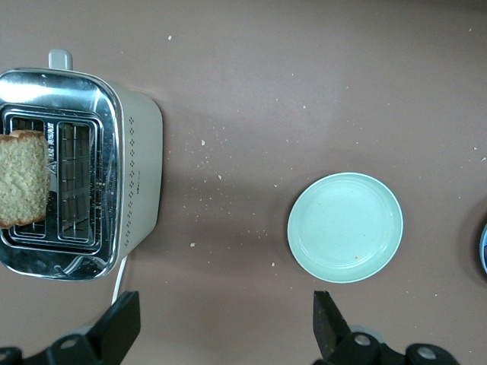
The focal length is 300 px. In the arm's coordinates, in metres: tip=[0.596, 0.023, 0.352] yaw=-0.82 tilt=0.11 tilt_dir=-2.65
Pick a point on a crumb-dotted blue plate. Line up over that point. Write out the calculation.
Crumb-dotted blue plate: pixel (345, 220)
Where the gripper would land: (245, 181)
Gap right in the picture: about 0.176 m
Gap up in the picture: about -0.070 m
Picture right, in the arm's axes = (cos(yaw), sin(yaw)) = (cos(-0.82), sin(-0.82)) = (0.682, -0.731)
Picture up, in the arm's axes = (-sin(yaw), cos(yaw)) = (0.731, 0.682)
Move = gap right * picture right + gap up * picture up = 0.176 * (0.682, -0.731) + (-0.070) * (0.731, 0.682) = (0.069, -0.176) m
Goal = tip + move = (0.596, 0.023) + (0.069, -0.176) = (0.665, -0.153) m
Length of the move = sqrt(0.069^2 + (-0.176)^2) = 0.189 m
Already lined up (within 0.02 m)? 0.189 >= 0.02, so no
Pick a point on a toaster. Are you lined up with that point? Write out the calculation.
Toaster: pixel (100, 125)
Where the gripper would land: (245, 181)
Gap right in the picture: about -0.153 m
Gap up in the picture: about 0.099 m
Picture right, in the arm's axes = (cos(yaw), sin(yaw)) = (cos(-0.82), sin(-0.82)) = (0.682, -0.731)
Picture up, in the arm's axes = (-sin(yaw), cos(yaw)) = (0.731, 0.682)
Move = gap right * picture right + gap up * picture up = -0.153 * (0.682, -0.731) + 0.099 * (0.731, 0.682) = (-0.032, 0.179) m
Goal = tip + move = (0.596, 0.023) + (-0.032, 0.179) = (0.564, 0.202) m
Length of the move = sqrt((-0.032)^2 + 0.179^2) = 0.182 m
Lined up (within 0.02 m)? 0.182 >= 0.02, so no
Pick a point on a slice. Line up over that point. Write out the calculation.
Slice: pixel (24, 174)
Where the gripper would land: (245, 181)
Gap right in the picture: about -0.241 m
Gap up in the picture: about 0.047 m
Picture right, in the arm's axes = (cos(yaw), sin(yaw)) = (cos(-0.82), sin(-0.82)) = (0.682, -0.731)
Picture up, in the arm's axes = (-sin(yaw), cos(yaw)) = (0.731, 0.682)
Move = gap right * picture right + gap up * picture up = -0.241 * (0.682, -0.731) + 0.047 * (0.731, 0.682) = (-0.130, 0.208) m
Goal = tip + move = (0.596, 0.023) + (-0.130, 0.208) = (0.466, 0.231) m
Length of the move = sqrt((-0.130)^2 + 0.208^2) = 0.245 m
Already lined up (within 0.02 m)? 0.245 >= 0.02, so no
